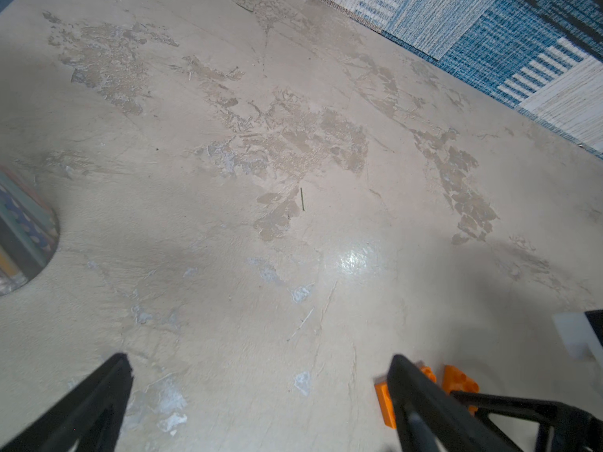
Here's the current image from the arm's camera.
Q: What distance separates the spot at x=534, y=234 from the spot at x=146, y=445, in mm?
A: 550
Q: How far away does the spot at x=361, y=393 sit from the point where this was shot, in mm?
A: 253
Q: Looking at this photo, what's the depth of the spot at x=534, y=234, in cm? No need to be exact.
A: 46
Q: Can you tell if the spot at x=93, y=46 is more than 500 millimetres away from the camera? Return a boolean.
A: false
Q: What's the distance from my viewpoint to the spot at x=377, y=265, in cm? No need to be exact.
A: 31
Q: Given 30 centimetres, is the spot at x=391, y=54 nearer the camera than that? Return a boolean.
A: false
